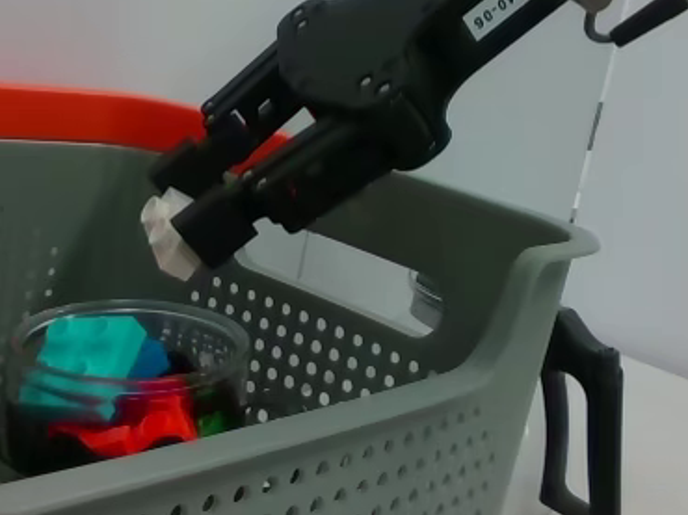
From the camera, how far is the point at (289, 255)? Maybe 711 millimetres.
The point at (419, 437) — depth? It's 332 millimetres away.
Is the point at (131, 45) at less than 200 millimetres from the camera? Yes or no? no
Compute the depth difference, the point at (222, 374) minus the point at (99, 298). Roughly -190 millimetres.
